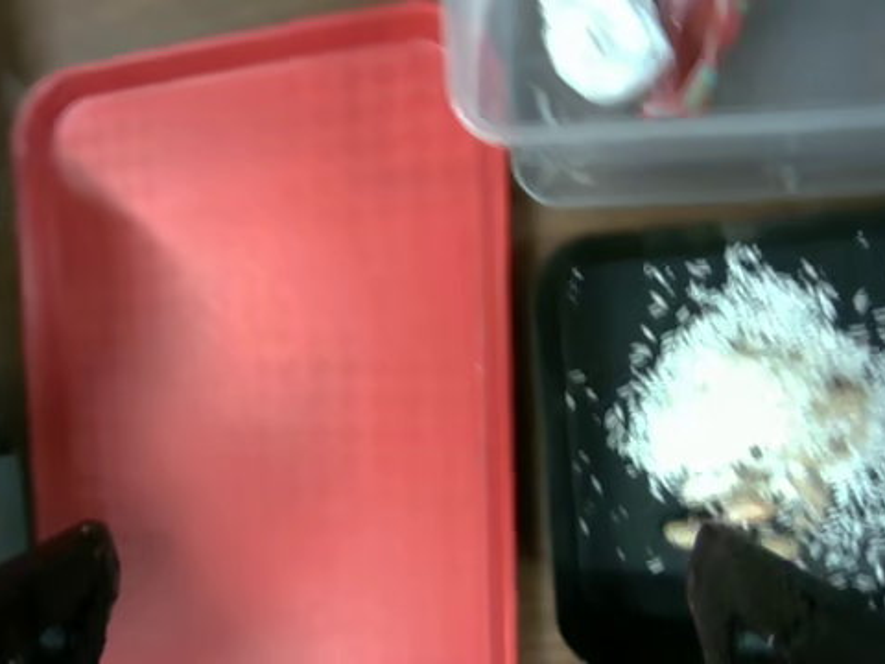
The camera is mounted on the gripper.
To grasp the black tray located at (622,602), the jaws have to slide right.
Only counting the approach direction, the black tray is forward of the fingertip plane by 13.5 centimetres.
